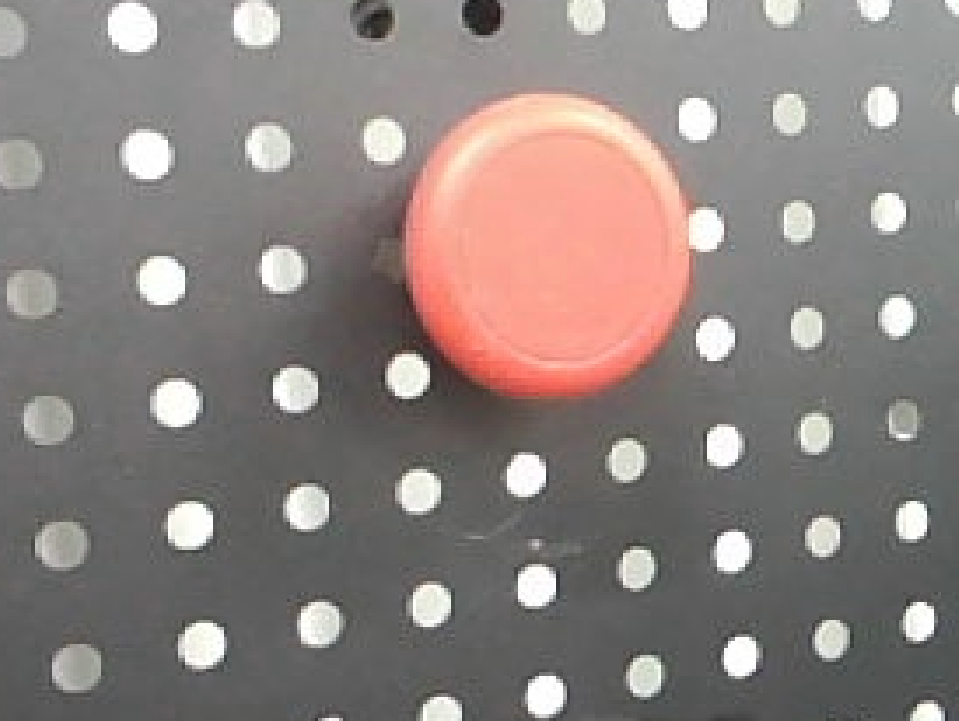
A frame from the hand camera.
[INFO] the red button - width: 38 millimeters
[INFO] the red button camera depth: 225 millimeters
